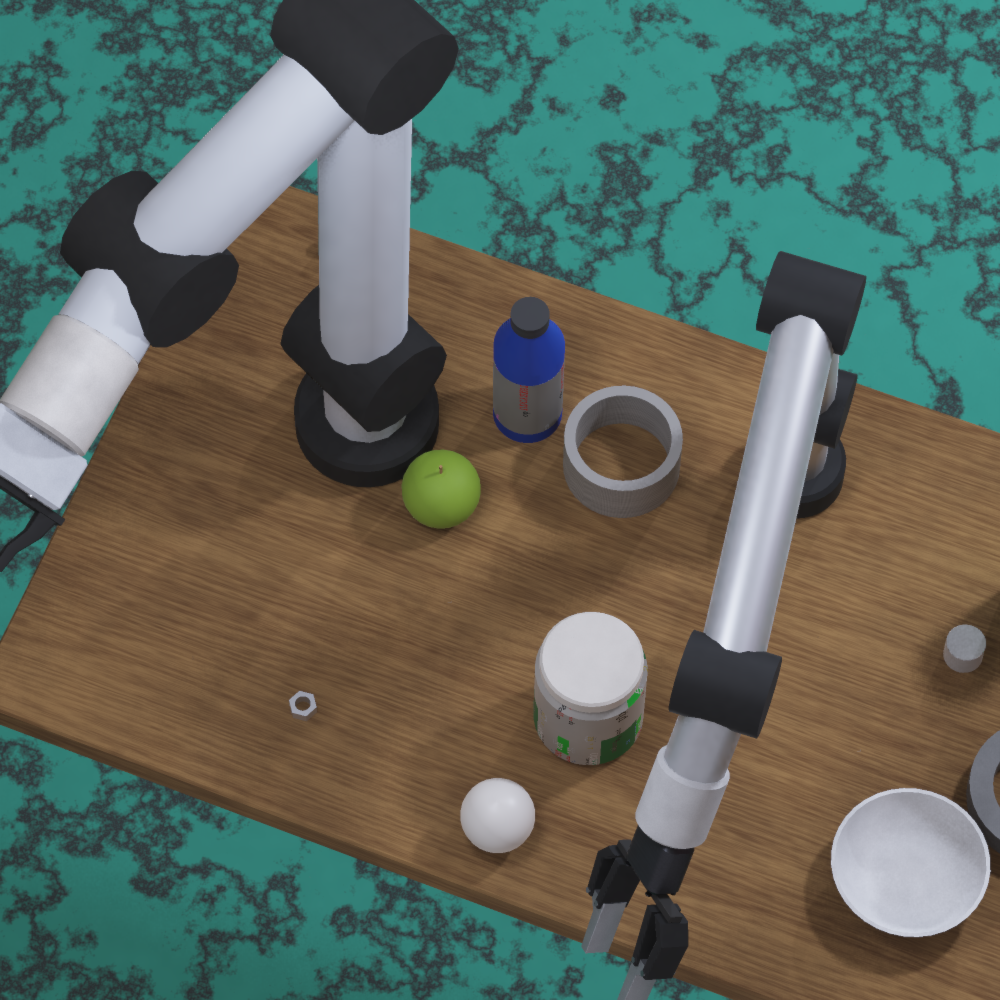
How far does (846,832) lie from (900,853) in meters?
0.048

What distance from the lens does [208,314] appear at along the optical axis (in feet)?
9.803

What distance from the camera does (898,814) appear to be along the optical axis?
3147mm

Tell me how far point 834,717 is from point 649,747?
14.6 centimetres

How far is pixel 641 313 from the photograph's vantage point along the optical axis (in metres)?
3.358

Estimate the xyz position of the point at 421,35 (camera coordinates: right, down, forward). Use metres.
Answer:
(-0.053, -0.313, 2.779)

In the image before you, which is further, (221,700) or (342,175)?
(221,700)

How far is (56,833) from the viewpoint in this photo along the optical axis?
4154 millimetres

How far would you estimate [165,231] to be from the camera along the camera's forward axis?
2914 mm

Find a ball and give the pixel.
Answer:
(497, 815)

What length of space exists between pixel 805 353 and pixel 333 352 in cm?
41.4

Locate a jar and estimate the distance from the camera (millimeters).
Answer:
[589,688], 3086 millimeters

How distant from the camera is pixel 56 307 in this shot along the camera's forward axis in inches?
174.27

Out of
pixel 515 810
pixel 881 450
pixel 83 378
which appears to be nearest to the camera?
pixel 83 378

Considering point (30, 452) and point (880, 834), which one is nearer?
point (30, 452)

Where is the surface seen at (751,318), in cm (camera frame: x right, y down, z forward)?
(27.0, -19.5, 442.5)

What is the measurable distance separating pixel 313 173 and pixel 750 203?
0.478 metres

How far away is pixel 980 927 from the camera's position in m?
3.121

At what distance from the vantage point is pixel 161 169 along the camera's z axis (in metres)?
4.504
